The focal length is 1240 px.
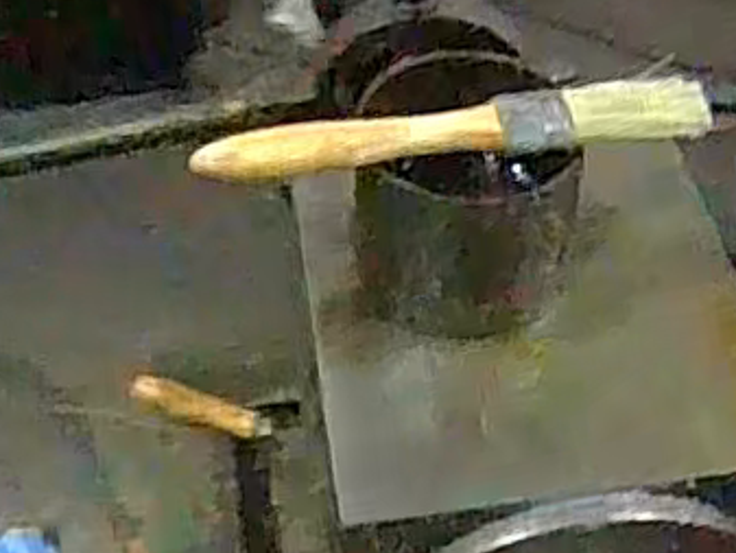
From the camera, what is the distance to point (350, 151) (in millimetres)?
388

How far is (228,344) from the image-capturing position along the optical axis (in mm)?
777

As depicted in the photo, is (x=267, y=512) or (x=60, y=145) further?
(x=267, y=512)

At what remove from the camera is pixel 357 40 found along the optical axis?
0.61 metres

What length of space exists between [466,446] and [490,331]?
0.05m

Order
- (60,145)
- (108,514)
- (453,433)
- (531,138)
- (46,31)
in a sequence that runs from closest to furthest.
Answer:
1. (531,138)
2. (453,433)
3. (46,31)
4. (60,145)
5. (108,514)

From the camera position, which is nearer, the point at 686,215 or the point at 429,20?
the point at 686,215

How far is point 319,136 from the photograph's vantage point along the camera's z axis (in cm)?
38.7

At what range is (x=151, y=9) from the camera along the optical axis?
568mm

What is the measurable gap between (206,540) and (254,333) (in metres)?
0.13

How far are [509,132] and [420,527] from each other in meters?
0.13

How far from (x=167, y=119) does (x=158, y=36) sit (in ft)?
0.20

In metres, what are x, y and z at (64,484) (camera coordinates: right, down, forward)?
(-0.188, 0.129, 0.787)

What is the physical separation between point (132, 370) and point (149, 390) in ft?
0.05

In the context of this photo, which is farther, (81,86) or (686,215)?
(81,86)

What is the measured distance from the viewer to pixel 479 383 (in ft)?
1.43

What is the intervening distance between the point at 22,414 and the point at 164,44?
0.962 feet

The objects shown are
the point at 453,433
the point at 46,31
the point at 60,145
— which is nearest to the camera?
the point at 453,433

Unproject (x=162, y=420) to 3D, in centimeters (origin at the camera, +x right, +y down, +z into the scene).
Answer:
(-12.6, 8.9, 77.6)

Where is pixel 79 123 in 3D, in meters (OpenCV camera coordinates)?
(-0.144, -0.077, 0.630)

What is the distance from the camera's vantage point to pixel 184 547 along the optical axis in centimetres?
78.4

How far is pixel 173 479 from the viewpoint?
30.76 inches

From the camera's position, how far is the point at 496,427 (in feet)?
1.46
